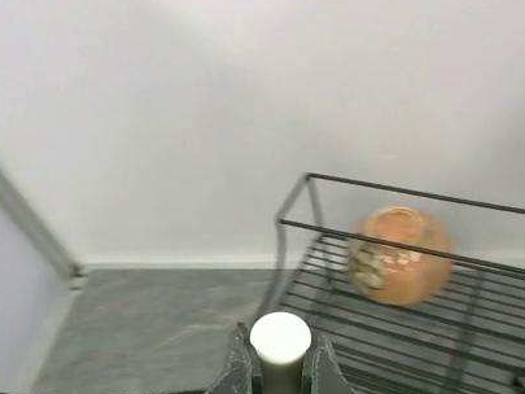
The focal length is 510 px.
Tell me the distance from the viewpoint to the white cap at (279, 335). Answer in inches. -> 5.1 inches
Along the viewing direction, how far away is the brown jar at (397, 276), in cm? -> 56.7 centimetres
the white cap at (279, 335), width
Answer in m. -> 0.015 metres
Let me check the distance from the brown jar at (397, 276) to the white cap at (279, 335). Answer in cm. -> 45.3 centimetres
